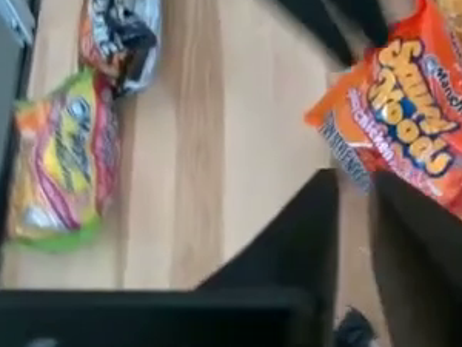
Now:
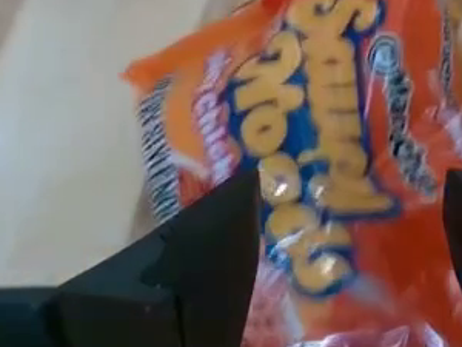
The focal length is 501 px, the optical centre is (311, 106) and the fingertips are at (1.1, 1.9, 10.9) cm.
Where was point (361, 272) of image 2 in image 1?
[455, 155]
